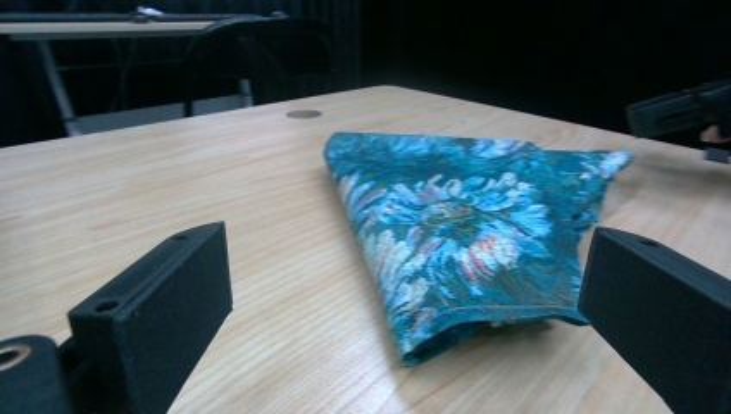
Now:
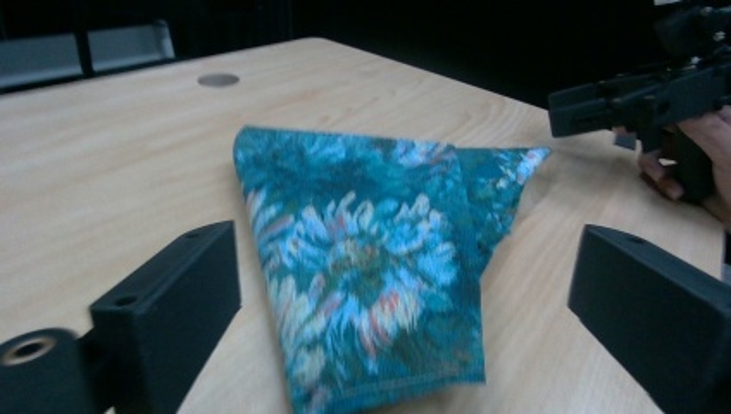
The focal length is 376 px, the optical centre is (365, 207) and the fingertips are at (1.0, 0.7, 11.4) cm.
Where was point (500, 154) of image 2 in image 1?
[580, 154]
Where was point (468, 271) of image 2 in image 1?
[563, 228]
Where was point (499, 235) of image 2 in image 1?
[587, 221]
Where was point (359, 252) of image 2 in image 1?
[452, 210]
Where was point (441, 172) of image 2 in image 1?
[524, 157]
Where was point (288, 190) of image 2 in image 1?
[379, 172]
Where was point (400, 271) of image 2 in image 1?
[495, 222]
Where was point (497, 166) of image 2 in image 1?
[579, 162]
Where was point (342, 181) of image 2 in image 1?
[428, 168]
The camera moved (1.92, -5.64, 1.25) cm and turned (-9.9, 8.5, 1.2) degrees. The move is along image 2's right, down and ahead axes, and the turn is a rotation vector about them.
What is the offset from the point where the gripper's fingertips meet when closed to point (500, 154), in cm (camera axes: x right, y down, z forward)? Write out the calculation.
In image 1: (580, 154)
Lens distortion: small
With the camera's turn undone = (580, 154) rotated by (9.9, -8.5, -1.2) degrees = (516, 88)
Parallax in y = 88 - 154 = -66 px
Pixels from centre = 88 - 207 = -119 px
Depth = (focal length × move down - pixels from centre × move ahead) / parallax = (376 × (-5.64) - (-119) × 1.25) / (-66) = (-2120.64 - (-148.75)) / (-66) = -1971.89 / (-66) = 29.9 cm
Right of the camera = (x - centre x) × depth / focal length = (500 - 365) × 29.9 / 376 = 10.7 cm
Down from the camera = (y - centre y) × depth / focal length = (154 - 207) × 29.9 / 376 = -4.2 cm
Offset = (right, down, depth) - fingertips = (10.7, -4.2, 29.9) - (1.0, 0.7, 11.4) = (9.7, -4.9, 18.5) cm
If I closed now, would that point be between the fingertips? no
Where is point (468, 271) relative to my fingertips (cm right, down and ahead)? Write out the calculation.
In image 1: (563, 228)
Lens distortion: small
With the camera's turn undone = (563, 228) rotated by (9.9, -8.5, -1.2) degrees = (497, 160)
Parallax in y = 160 - 271 = -111 px
Pixels from centre = 160 - 207 = -47 px
Depth = (focal length × move down - pixels from centre × move ahead) / parallax = (376 × (-5.64) - (-47) × 1.25) / (-111) = (-2120.64 - (-58.75)) / (-111) = -2061.89 / (-111) = 18.6 cm
Right of the camera = (x - centre x) × depth / focal length = (468 - 365) × 18.6 / 376 = 5.1 cm
Down from the camera = (y - centre y) × depth / focal length = (271 - 207) × 18.6 / 376 = 3.2 cm
Offset = (right, down, depth) - fingertips = (5.1, 3.2, 18.6) - (1.0, 0.7, 11.4) = (4.1, 2.5, 7.2) cm
If I closed now, would that point be between the fingertips? no
